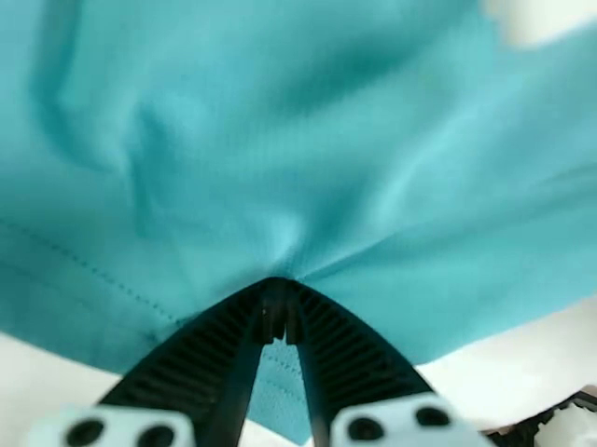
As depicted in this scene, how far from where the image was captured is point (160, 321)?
123mm

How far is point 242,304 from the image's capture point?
0.113m

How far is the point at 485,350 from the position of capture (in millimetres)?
156

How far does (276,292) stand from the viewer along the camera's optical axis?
0.385 feet

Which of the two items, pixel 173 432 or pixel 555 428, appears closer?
pixel 173 432

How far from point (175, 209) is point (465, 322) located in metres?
0.104

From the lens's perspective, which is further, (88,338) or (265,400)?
(265,400)

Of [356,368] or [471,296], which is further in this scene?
[471,296]

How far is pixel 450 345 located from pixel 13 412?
0.451ft

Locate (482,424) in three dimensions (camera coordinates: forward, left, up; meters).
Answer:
(0.198, -0.087, -0.094)

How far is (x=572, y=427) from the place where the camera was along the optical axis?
0.688 ft

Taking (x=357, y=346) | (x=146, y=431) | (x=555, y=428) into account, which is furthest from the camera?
(x=555, y=428)

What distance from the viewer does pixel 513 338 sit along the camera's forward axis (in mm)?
155

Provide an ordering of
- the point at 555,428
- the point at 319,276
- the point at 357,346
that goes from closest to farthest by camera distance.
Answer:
the point at 357,346 < the point at 319,276 < the point at 555,428

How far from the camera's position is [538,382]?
18.2 cm

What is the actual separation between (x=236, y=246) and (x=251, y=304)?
1.7 centimetres

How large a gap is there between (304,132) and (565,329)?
0.128 m

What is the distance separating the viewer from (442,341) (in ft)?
0.489

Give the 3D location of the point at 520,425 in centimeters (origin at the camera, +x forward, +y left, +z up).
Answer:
(22.3, -11.7, -10.7)

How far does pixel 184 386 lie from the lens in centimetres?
8.5

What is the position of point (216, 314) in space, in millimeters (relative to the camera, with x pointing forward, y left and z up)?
(108, 21, -23)

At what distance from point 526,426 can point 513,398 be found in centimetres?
5.6
